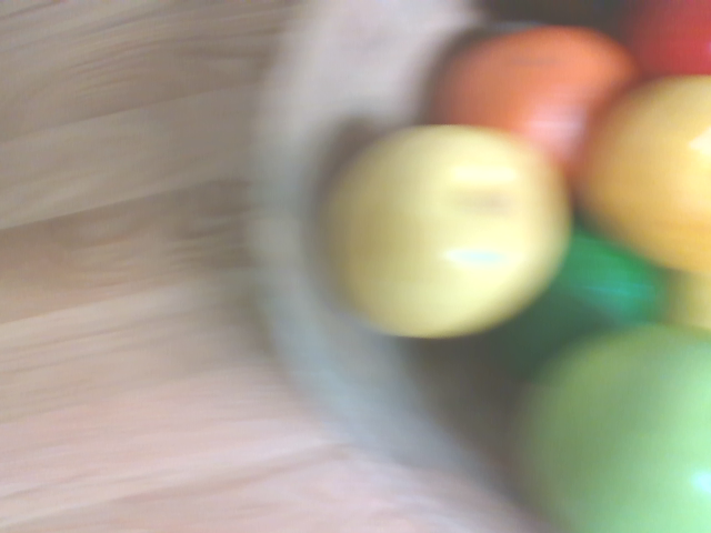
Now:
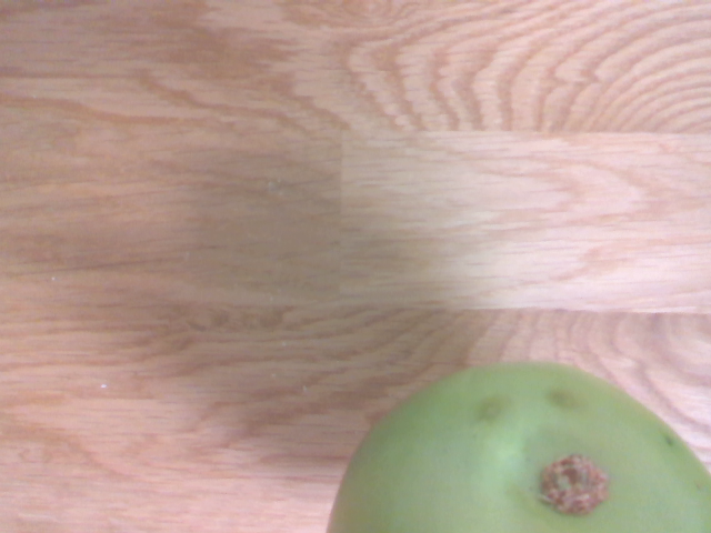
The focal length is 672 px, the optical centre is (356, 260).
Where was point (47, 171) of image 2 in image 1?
out of view
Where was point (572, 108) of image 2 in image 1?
[26, 112]
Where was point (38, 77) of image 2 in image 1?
out of view
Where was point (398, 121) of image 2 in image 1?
out of view
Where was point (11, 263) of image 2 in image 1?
out of view
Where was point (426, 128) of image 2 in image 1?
out of view
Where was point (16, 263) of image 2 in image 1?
out of view
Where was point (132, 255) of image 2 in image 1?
out of view
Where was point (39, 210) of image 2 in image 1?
out of view
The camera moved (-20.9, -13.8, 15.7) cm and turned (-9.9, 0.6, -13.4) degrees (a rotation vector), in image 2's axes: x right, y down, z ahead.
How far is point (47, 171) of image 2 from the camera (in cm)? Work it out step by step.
Same point in image 1: out of view, so can't triangulate
Depth by eye ≈ 19.2 cm
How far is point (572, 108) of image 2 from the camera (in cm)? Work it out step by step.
Same point in image 1: (26, 112)
Lens distortion: small
Corrected for the turn = (26, 112) rotated by (9.9, -0.6, 13.4) degrees = (56, -97)
Parallax in x = 56 - 572 = -516 px
Pixels from centre = 56 - 356 = -300 px
Depth = (focal length × move right - pixels from centre × move ahead) / parallax = (672 × (-20.9) - (-300) × 15.7) / (-516) = (-14044.8 - (-4710)) / (-516) = -9334.8 / (-516) = 18.1 cm
